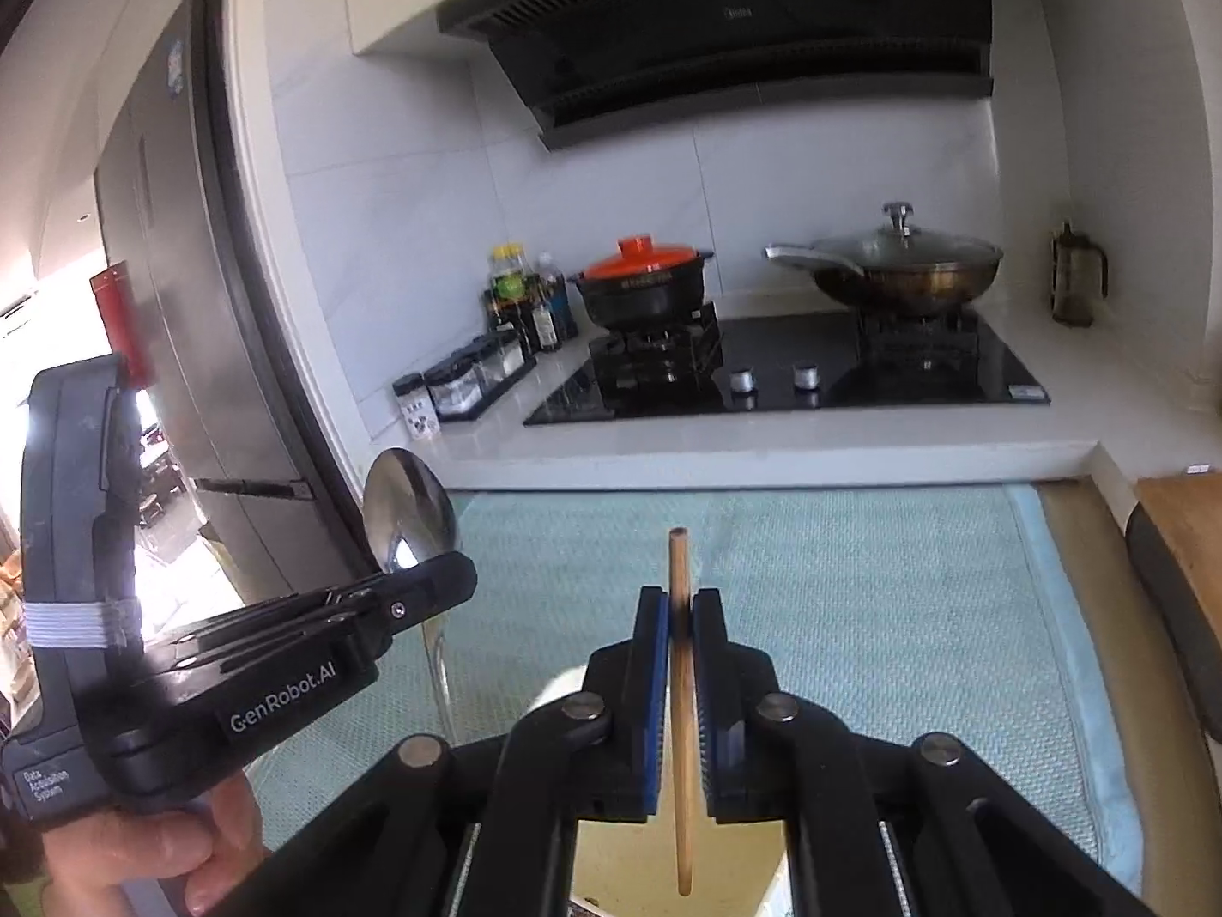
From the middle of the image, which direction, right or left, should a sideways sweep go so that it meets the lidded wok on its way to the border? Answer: Right.
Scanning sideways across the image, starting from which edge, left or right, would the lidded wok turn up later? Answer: Left.
